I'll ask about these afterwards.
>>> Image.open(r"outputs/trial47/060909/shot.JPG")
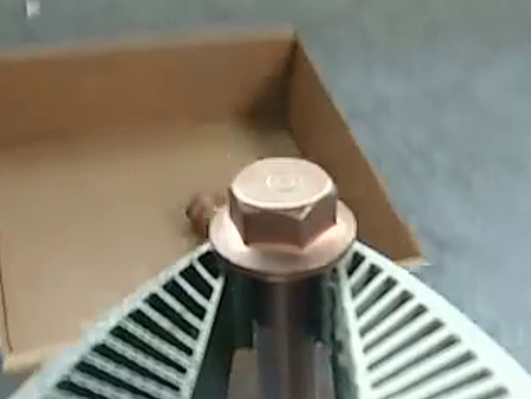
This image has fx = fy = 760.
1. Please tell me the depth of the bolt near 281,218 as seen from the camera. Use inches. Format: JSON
{"answer_in": 4.3}
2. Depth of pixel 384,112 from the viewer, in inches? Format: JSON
{"answer_in": 16.7}
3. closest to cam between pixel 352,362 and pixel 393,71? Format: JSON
{"answer": "pixel 352,362"}
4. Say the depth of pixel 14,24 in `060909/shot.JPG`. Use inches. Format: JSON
{"answer_in": 17.2}
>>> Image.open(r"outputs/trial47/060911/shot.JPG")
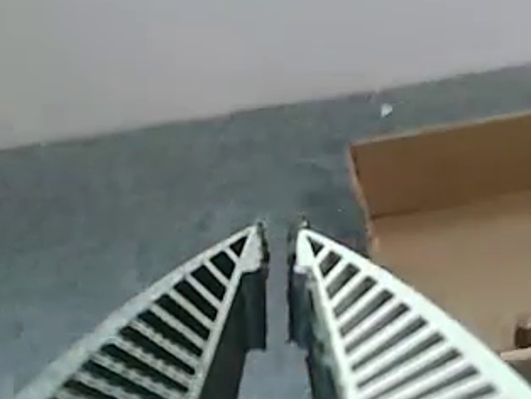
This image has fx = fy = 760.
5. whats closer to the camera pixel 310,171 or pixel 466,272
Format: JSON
{"answer": "pixel 466,272"}
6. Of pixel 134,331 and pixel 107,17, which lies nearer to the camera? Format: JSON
{"answer": "pixel 134,331"}
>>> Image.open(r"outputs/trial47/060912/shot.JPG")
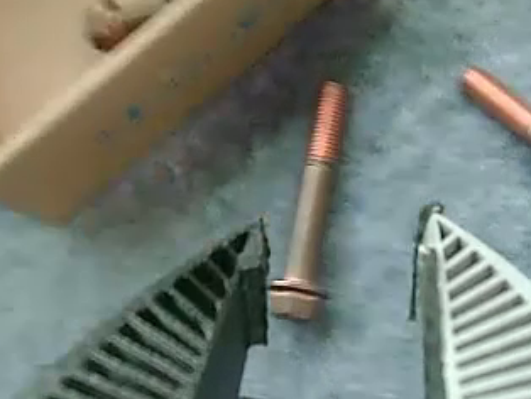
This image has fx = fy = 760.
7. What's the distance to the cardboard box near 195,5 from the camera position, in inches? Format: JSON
{"answer_in": 8.3}
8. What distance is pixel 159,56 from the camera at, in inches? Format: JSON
{"answer_in": 8.6}
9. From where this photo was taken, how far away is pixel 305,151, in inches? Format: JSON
{"answer_in": 9.6}
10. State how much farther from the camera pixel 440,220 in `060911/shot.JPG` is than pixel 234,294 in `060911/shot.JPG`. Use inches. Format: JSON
{"answer_in": 11.3}
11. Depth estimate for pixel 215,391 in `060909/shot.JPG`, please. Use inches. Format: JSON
{"answer_in": 4.2}
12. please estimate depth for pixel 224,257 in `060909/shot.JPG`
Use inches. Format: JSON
{"answer_in": 4.4}
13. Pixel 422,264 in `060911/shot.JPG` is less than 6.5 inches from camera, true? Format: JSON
{"answer": false}
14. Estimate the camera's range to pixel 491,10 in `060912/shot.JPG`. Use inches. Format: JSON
{"answer_in": 9.4}
